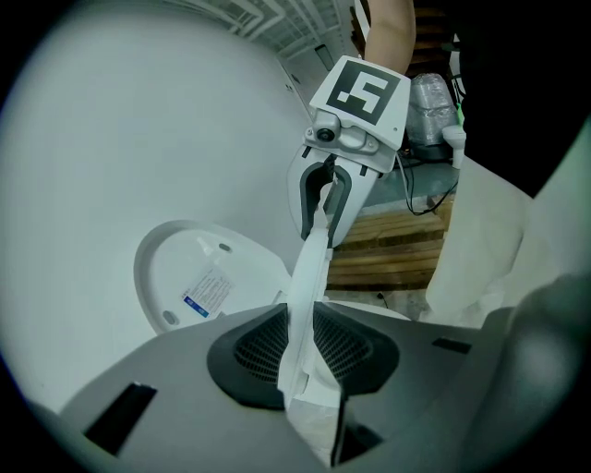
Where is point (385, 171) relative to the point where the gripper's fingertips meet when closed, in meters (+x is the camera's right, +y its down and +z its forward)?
(0.084, -0.120, 0.015)

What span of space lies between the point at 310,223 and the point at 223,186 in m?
0.510

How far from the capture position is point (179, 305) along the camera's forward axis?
0.926ft

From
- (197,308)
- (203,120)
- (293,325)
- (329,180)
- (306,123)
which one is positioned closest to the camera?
(293,325)

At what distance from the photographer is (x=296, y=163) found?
0.506ft

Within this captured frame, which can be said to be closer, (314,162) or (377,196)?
(314,162)

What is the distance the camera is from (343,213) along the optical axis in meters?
0.148

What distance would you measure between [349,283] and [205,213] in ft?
3.202

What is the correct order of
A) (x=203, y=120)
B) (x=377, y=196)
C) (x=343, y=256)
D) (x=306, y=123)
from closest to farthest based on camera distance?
(x=203, y=120) → (x=343, y=256) → (x=377, y=196) → (x=306, y=123)

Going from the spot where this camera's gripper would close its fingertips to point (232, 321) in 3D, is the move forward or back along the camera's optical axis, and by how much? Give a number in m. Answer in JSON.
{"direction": "back", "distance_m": 0.044}

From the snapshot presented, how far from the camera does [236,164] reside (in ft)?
1.914

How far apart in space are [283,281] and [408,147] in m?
2.672

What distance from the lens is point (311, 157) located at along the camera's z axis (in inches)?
5.83

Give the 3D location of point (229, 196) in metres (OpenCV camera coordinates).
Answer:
(-0.285, -0.162, 0.538)

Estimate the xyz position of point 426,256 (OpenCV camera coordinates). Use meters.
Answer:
(0.886, 0.149, 0.751)

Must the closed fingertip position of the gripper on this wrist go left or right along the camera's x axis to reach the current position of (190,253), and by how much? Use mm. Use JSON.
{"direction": "left", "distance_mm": 332}

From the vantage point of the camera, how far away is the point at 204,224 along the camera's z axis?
397 mm

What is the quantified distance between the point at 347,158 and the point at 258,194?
0.609 m

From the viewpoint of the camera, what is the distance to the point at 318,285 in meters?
0.118

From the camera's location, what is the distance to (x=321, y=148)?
140 millimetres

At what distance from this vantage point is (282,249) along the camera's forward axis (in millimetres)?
764

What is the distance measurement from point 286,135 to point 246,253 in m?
1.049

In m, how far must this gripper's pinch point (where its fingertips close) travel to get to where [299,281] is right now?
0.016

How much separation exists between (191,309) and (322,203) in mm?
1374

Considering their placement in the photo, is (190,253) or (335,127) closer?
(335,127)

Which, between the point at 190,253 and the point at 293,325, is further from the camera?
the point at 190,253

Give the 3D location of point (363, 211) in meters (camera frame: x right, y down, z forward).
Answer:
(0.637, -0.230, 1.263)
